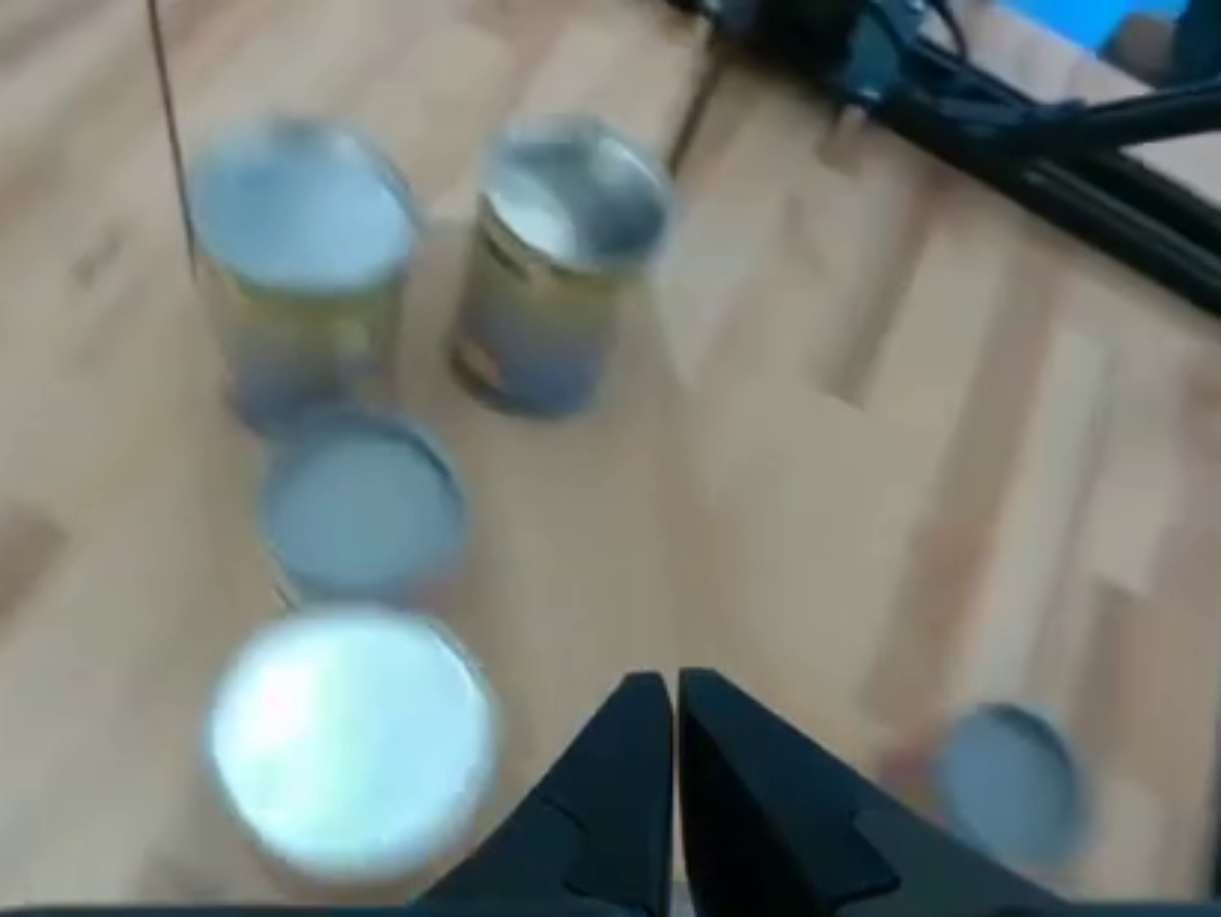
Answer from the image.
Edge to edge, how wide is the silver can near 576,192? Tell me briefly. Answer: To fit around the silver can near 576,192, the fingers should spread 0.054 m.
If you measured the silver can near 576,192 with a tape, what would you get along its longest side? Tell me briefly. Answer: The maximum extent of the silver can near 576,192 is roughly 0.111 m.
